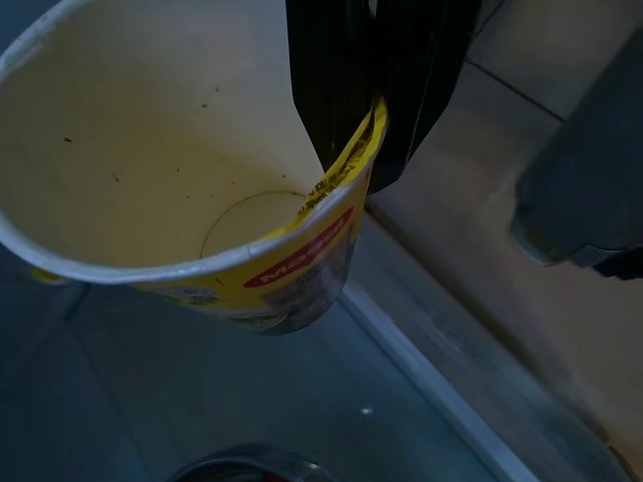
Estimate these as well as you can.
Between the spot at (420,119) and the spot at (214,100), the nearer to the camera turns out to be the spot at (420,119).
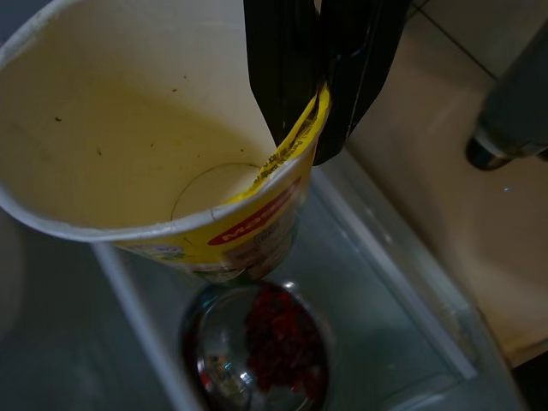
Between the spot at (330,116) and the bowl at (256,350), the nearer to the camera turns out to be the spot at (330,116).
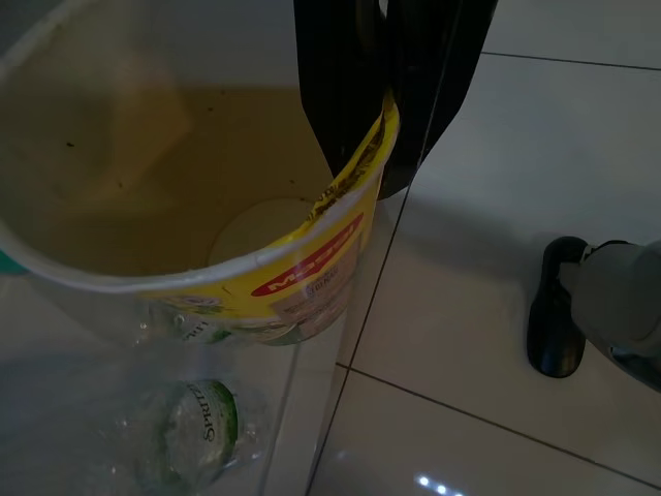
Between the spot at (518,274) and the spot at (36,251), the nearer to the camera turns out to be the spot at (36,251).
